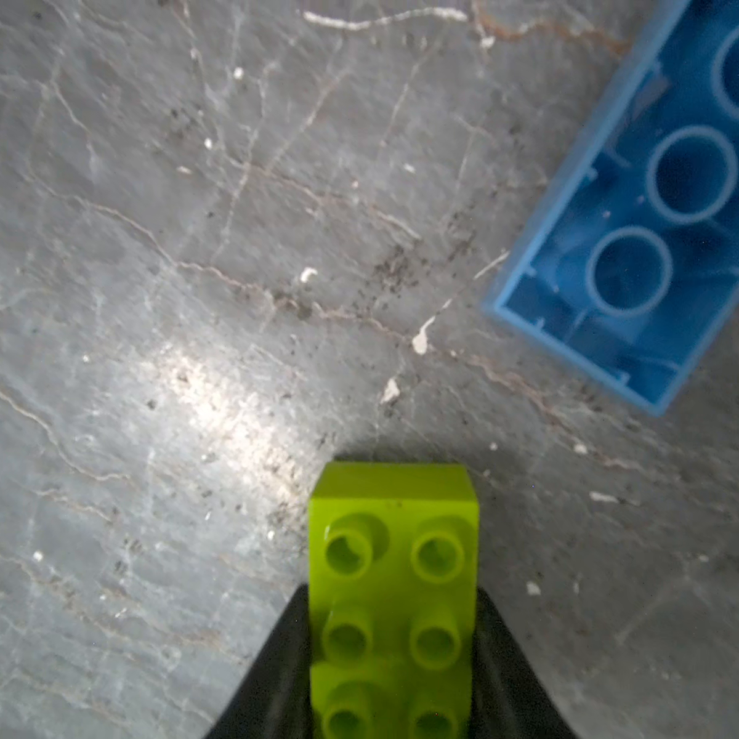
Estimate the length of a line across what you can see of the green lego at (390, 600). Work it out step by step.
Real span ≈ 3.1 cm
Opposite edges: (309, 600), (475, 600)
Span in the image = 475 - 309 = 166 px
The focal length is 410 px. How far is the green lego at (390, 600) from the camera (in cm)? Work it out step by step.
Distance = focal length × real span / span in the image = 410 × 3.1 / 166 = 7.7 cm
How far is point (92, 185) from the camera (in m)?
0.092
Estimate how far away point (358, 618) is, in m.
0.074
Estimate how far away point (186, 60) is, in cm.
8.7
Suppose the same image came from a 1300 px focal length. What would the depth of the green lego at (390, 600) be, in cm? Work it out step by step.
Distance = focal length × real span / span in the image = 1300 × 3.1 / 166 = 24.3 cm
